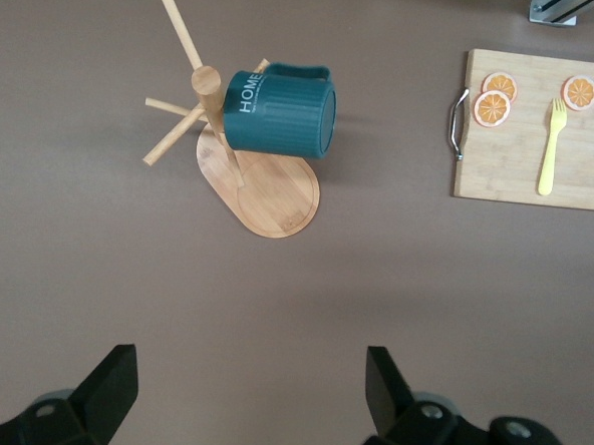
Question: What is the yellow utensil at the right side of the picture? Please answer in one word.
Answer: Fork

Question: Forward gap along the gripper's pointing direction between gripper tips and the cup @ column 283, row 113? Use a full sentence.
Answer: Looking down the gripper's axis, the fingertips are behind the cup @ column 283, row 113 by 19.4 cm.

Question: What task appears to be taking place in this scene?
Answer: Handling a mug at a wooden rack

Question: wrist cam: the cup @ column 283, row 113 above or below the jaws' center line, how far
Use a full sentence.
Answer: In the wrist view, the vertical jog that puts the tool tip in line with the cup @ column 283, row 113 is 14.3 cm up.

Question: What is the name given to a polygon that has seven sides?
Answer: A heptagon

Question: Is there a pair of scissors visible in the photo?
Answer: No, there is no pair of scissors visible.

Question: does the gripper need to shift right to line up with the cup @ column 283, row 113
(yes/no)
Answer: Yes.

